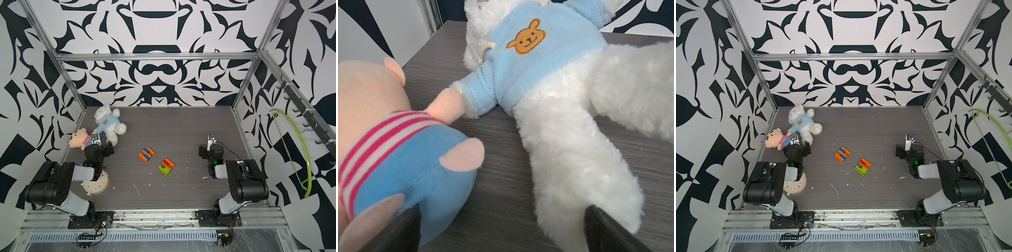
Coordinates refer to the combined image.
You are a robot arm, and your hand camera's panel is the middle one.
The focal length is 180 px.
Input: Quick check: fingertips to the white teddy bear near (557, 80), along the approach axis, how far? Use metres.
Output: Something like 0.091 m.
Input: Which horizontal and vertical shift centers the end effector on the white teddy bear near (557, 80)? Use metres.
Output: Approximately 0.052 m to the right and 0.045 m up.
